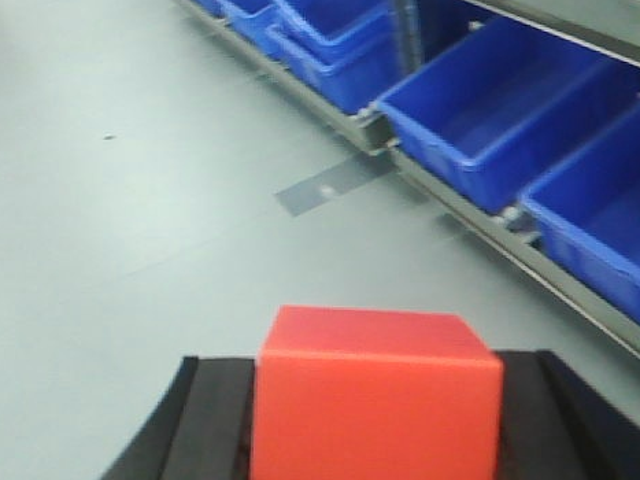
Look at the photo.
### Does point (x=291, y=379) fall at a range of less than 6 cm from the camera?
No.

### Does the red block near (x=373, y=436) fall at a range of less than 20 cm from the camera?
Yes.

### Does point (x=71, y=107) fall at a range of less than 300 cm from the camera?
Yes.

### Does point (x=426, y=317) fall at a range of less than 20 cm from the camera?
Yes.

### Does point (x=621, y=136) fall at a range of less than 60 cm from the camera?
No.

### Does point (x=496, y=93) fall at a range of less than 100 cm from the camera?
No.

### How far is point (x=291, y=379) located from the red block near (x=373, y=436), in centimetres? Just the number.
1.4

